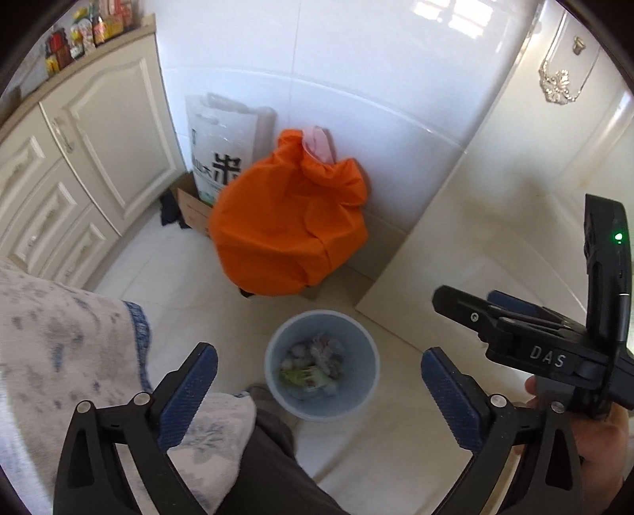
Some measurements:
- Say how far the surface at (415,454) is from the surface at (182,180).
- 1.225 m
- what depth is the surface at (377,414) at
- 0.697 m
- Where in the image do you see a white paper bag, and how far from the camera (in m)?
- (222,147), 0.501 m
